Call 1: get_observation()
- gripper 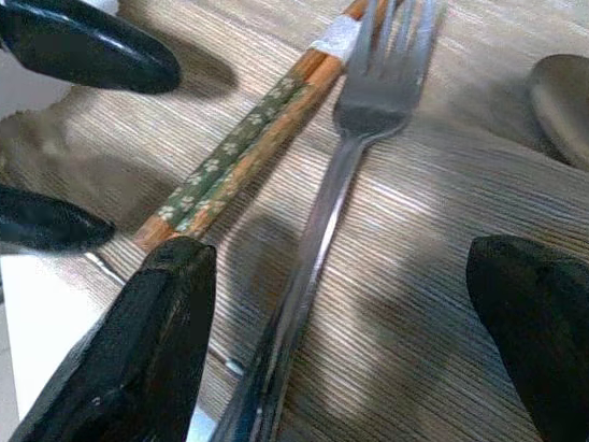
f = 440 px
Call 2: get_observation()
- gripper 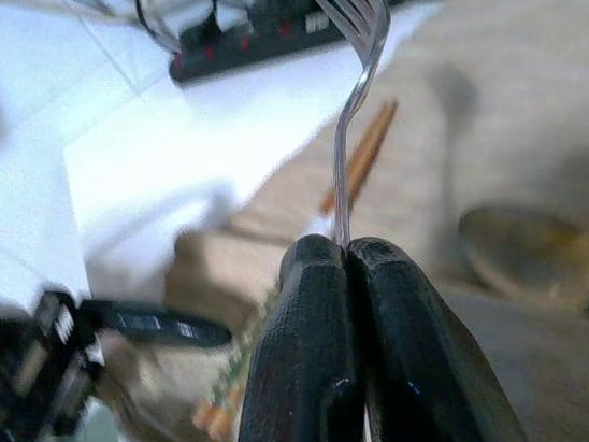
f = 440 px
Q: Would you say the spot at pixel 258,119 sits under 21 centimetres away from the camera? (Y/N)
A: N
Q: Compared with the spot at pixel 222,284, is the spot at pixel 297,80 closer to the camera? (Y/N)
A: N
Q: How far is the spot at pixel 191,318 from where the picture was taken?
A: 19.5 centimetres
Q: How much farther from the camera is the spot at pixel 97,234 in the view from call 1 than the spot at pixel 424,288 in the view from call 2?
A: 4.4 centimetres
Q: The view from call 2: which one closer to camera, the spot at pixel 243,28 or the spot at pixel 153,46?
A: The spot at pixel 243,28
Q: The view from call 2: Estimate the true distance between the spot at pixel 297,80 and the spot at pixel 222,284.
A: 22.9 centimetres
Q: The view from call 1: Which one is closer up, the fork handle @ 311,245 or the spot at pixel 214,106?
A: The fork handle @ 311,245
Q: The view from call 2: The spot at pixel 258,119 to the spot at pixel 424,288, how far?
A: 32.5 centimetres
